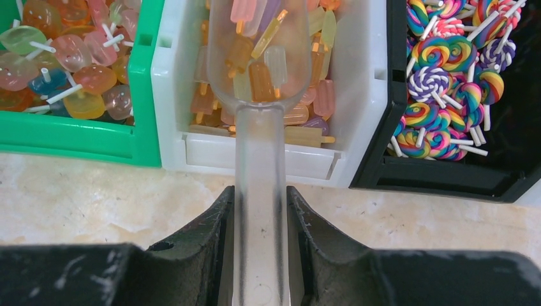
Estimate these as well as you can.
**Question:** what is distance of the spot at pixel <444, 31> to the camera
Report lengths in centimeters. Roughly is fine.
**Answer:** 20 cm

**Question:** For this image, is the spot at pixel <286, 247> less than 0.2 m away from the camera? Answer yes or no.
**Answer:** Yes

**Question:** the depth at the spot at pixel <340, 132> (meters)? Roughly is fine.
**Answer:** 0.18 m

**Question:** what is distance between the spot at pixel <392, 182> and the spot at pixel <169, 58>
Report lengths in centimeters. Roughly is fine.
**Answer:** 15 cm

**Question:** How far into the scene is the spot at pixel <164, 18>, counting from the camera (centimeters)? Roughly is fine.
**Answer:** 14 cm

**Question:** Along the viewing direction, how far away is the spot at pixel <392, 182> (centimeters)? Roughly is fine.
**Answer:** 18 cm

